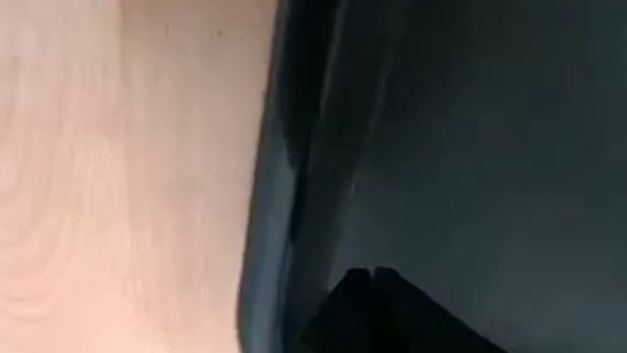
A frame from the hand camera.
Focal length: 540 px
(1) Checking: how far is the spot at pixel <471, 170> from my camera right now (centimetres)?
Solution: 10.7 cm or so.
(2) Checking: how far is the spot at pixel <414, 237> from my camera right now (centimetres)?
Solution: 11.6 cm or so.
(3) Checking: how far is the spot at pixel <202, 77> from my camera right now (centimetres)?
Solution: 10.1 cm or so.
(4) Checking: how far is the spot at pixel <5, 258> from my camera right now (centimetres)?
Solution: 12.7 cm or so.
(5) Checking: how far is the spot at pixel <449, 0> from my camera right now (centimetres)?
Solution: 9.0 cm or so.
